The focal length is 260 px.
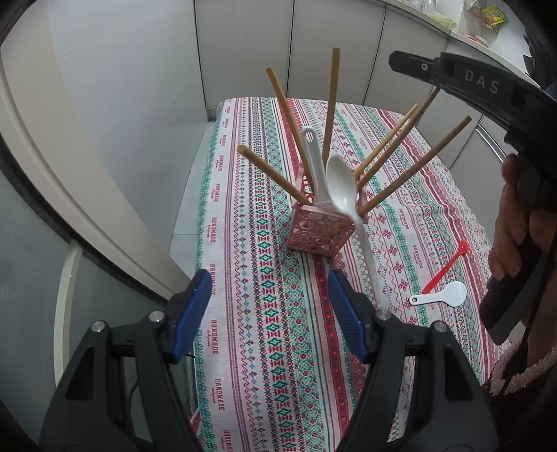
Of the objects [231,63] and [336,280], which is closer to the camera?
[336,280]

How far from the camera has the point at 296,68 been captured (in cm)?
76.4

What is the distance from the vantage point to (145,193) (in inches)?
17.61

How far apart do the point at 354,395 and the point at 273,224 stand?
25.2 centimetres

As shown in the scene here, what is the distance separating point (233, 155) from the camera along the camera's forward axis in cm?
38.4

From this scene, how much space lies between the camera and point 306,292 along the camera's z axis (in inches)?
10.02

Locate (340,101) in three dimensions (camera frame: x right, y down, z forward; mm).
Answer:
(343, -586, 912)

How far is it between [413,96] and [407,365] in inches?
48.83

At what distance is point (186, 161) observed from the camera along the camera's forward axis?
2.324ft

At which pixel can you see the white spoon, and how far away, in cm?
(343,192), 20.1 cm

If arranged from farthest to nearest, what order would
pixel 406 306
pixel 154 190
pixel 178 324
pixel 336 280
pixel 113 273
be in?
pixel 154 190 > pixel 406 306 > pixel 113 273 > pixel 336 280 > pixel 178 324

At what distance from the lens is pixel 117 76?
0.863 feet

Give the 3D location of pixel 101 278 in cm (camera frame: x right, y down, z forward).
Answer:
(-17.1, 5.7, 17.1)

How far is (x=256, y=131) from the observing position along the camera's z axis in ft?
1.41

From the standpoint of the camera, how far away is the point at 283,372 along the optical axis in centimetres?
19.9

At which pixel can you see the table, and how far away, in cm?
(272, 313), 23.8 cm

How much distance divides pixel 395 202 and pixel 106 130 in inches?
20.71

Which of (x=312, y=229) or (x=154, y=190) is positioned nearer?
(x=312, y=229)

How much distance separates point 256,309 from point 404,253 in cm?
23.4
